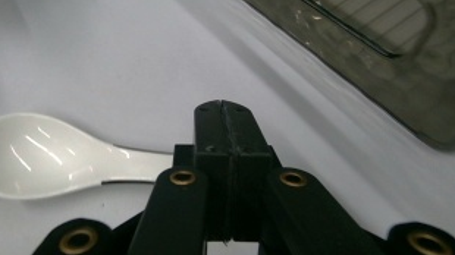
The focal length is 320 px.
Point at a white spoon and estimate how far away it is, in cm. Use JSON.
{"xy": [35, 159], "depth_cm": 15.5}
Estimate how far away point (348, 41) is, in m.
0.14
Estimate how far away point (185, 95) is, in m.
0.17
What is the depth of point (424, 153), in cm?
13.4
